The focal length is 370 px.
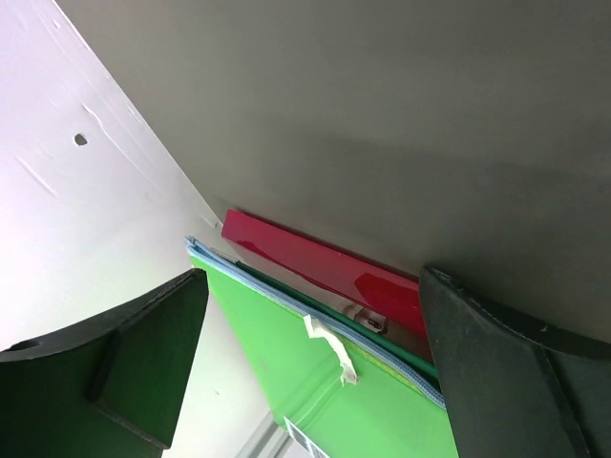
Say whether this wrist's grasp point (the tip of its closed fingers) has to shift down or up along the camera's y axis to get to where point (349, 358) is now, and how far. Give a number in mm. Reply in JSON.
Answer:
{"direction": "down", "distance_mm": 40}

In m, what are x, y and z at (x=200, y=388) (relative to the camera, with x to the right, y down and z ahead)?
(-0.100, 0.144, 0.335)

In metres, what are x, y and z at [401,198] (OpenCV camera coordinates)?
(0.030, -0.010, 0.123)

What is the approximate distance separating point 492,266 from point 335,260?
0.075 metres

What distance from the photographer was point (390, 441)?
0.195m

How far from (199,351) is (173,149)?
184 millimetres

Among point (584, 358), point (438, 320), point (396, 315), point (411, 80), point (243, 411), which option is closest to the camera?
point (584, 358)

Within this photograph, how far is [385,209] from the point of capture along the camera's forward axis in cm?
13.3

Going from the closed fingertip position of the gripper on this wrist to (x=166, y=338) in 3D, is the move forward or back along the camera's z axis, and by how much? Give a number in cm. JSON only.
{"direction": "back", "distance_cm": 4.0}

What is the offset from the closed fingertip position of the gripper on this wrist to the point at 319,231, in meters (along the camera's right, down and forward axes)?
(0.003, -0.018, 0.033)

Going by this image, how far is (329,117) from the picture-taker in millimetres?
115

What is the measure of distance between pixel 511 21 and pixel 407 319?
0.114 meters

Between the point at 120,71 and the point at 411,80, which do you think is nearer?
the point at 411,80

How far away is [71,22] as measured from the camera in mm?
182

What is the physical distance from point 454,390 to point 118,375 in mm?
94

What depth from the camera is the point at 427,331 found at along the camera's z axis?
142 mm

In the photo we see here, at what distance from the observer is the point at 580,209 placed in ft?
0.275

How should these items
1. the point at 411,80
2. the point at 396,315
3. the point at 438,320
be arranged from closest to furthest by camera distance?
the point at 411,80 < the point at 438,320 < the point at 396,315

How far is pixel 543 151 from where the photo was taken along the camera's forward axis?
0.079 meters

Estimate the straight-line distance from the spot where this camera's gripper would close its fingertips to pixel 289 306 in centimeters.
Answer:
3.8

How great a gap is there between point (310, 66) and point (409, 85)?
3.0 centimetres

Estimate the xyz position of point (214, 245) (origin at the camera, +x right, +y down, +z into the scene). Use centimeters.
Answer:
(-7.7, 1.3, 29.9)

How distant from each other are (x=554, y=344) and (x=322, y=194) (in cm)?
9.9

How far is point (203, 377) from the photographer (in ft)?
1.100

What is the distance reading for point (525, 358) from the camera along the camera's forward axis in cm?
7.5

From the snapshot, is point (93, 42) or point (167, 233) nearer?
point (93, 42)

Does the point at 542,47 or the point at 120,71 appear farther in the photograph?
the point at 120,71
